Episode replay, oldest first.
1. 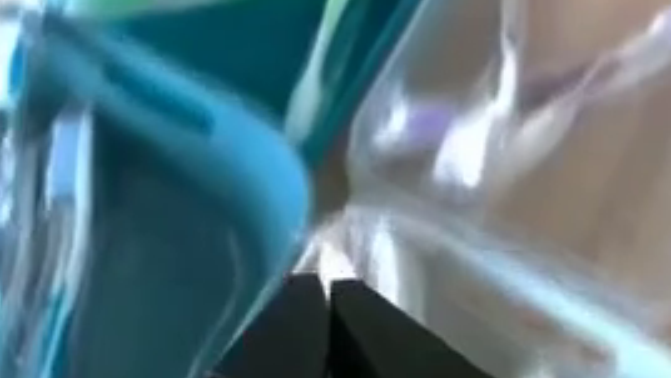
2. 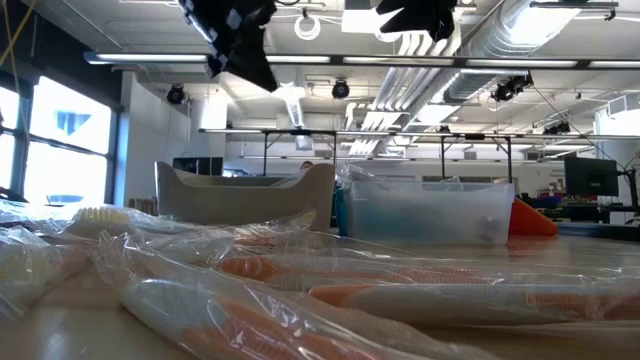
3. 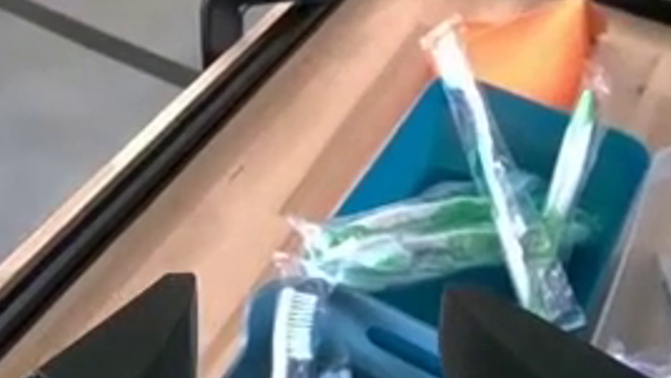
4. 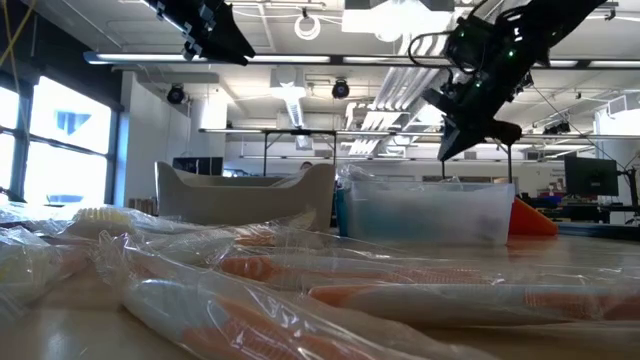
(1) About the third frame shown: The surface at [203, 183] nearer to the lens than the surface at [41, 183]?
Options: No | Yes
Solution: Yes
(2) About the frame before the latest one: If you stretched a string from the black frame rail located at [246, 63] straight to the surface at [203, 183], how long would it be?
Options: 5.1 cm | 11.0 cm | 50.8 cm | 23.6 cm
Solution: 11.0 cm
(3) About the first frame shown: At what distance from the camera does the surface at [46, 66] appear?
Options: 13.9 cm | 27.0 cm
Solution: 27.0 cm
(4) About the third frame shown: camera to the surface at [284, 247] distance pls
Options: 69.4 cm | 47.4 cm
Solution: 47.4 cm
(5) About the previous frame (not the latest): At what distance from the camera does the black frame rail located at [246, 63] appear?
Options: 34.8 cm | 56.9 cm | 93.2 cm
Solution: 56.9 cm
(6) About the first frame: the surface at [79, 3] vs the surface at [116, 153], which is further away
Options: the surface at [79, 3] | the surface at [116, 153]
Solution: the surface at [116, 153]
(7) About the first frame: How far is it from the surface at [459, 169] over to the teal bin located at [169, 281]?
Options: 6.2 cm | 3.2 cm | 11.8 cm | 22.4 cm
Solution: 11.8 cm
